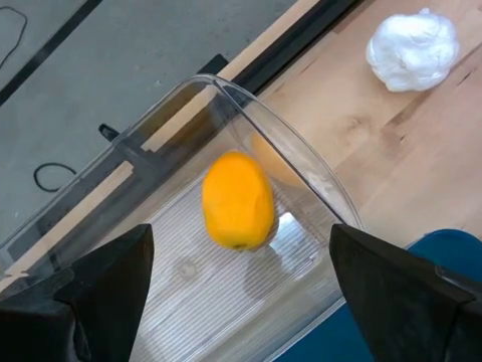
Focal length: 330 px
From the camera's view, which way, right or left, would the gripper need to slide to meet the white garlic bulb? Right
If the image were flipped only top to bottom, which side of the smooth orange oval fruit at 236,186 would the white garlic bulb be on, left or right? Right
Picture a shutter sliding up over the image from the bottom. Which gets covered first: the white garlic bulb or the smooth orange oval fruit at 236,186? The smooth orange oval fruit
